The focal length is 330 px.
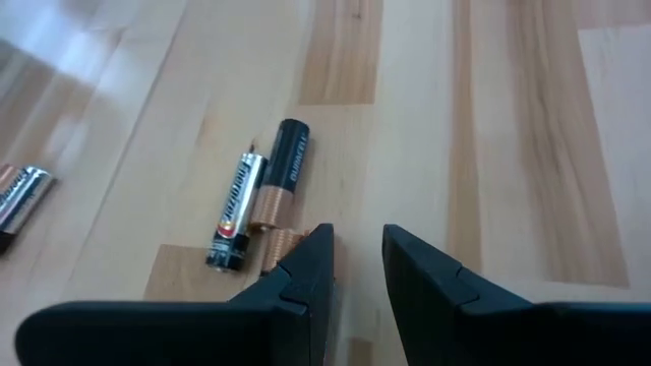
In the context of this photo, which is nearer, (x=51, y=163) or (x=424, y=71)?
(x=424, y=71)

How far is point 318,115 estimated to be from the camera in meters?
0.16

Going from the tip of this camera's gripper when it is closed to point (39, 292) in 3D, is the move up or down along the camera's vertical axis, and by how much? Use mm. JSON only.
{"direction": "down", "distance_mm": 29}

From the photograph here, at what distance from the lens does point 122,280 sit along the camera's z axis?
0.14 meters

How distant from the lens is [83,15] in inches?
9.65

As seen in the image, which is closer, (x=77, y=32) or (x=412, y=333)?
(x=412, y=333)

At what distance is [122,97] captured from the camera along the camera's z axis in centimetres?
19.5

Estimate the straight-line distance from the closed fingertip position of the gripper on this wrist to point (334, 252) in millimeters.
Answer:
10

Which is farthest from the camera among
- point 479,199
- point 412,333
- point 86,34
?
point 86,34

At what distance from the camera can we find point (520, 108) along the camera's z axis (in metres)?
0.14

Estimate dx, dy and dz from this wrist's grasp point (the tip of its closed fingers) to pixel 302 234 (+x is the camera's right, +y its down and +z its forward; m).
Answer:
(-0.020, 0.000, 0.022)

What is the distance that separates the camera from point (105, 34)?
22.9 cm

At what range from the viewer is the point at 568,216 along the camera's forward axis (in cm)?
11.4

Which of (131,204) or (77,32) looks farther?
(77,32)

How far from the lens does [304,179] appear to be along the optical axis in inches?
5.65

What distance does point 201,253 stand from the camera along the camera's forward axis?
14.0cm

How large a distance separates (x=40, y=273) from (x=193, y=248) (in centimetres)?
8.1

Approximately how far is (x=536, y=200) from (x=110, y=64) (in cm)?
25.1

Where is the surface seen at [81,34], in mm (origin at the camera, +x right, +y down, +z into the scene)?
(-178, -111, 235)

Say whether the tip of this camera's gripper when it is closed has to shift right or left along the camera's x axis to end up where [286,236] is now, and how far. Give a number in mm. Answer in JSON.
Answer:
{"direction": "left", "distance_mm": 26}

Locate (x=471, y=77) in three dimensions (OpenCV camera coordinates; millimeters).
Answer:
(64, -49, 146)

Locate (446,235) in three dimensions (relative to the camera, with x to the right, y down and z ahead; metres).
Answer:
(0.043, 0.018, 0.121)

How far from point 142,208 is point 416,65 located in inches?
5.80

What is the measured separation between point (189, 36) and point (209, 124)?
0.08 m

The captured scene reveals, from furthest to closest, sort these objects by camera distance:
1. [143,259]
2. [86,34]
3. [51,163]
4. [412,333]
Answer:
[86,34], [51,163], [143,259], [412,333]

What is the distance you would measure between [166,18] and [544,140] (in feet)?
0.77

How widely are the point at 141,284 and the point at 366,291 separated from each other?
0.10 m
